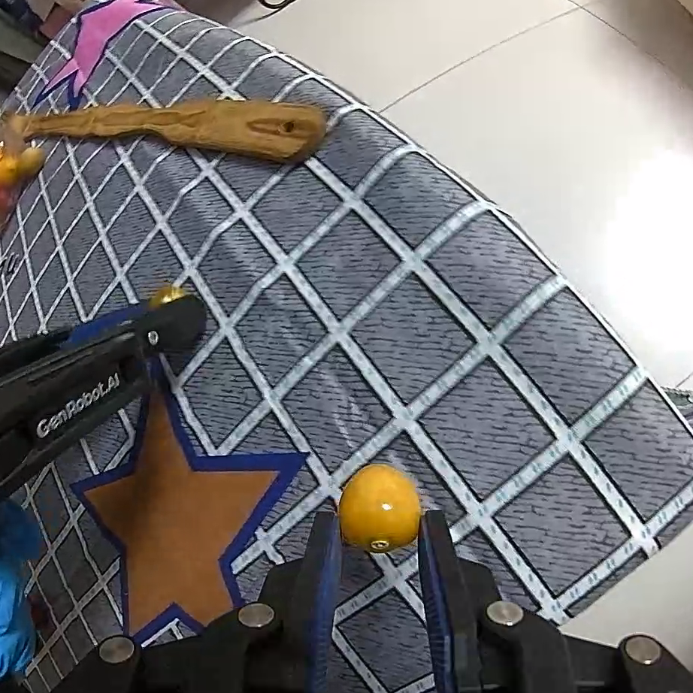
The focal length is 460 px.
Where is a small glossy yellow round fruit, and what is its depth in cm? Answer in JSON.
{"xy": [379, 506], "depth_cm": 11.7}
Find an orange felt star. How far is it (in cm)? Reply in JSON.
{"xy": [177, 506], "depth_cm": 20.1}
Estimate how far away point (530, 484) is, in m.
0.15
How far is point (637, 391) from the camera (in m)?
0.14
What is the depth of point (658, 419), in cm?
13.3
